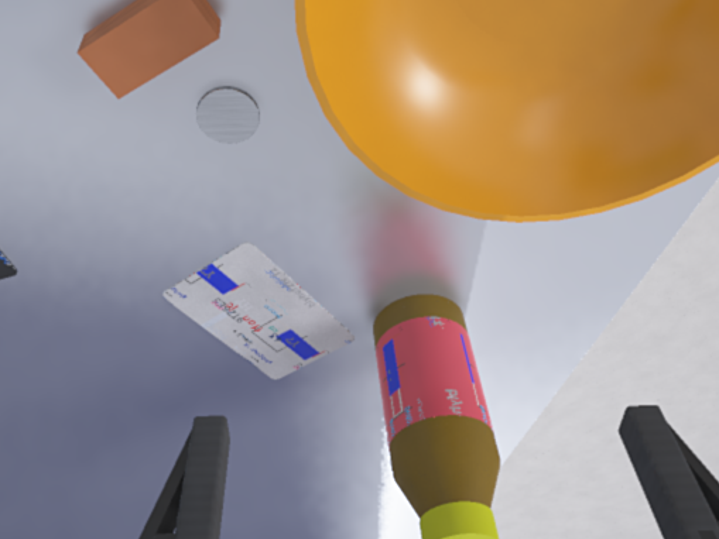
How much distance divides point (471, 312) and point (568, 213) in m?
0.107

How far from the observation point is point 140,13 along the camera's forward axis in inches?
8.94

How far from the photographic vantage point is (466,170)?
26.3 cm

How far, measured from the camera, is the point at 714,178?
0.315m

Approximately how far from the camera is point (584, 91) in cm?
26.7

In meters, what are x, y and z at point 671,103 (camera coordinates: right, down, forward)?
(0.109, -0.058, 0.261)

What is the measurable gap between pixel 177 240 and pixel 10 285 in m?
0.083

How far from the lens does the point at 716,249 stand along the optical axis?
63.39 inches

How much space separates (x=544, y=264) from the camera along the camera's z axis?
1.122 ft

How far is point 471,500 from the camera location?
28.2 centimetres

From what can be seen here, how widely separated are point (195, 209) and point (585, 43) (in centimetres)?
16.3

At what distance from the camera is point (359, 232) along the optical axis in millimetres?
317

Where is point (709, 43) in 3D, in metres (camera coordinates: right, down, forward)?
(0.117, -0.076, 0.252)
